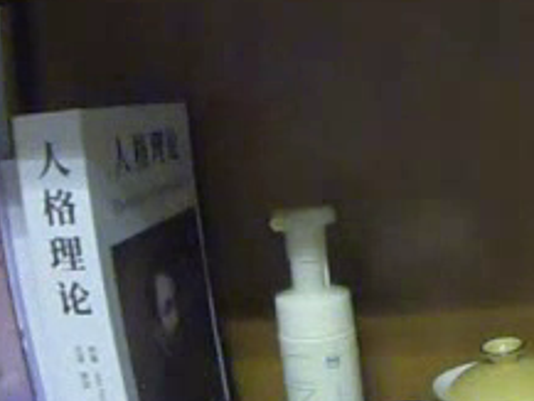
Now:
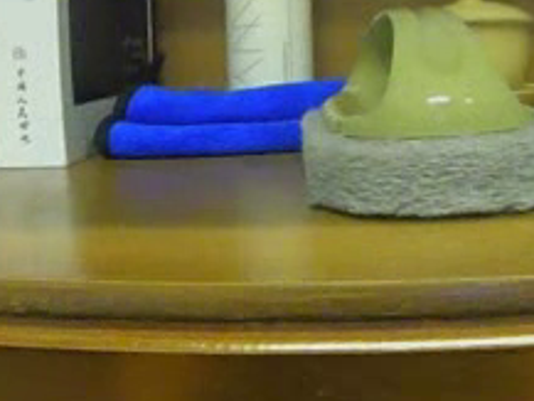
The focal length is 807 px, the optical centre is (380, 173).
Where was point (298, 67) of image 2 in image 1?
out of view
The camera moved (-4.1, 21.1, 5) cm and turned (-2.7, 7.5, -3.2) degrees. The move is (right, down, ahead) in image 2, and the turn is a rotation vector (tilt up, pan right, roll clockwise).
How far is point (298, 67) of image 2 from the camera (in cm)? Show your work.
In image 1: out of view, so can't triangulate
Depth by eye ≈ 38.9 cm
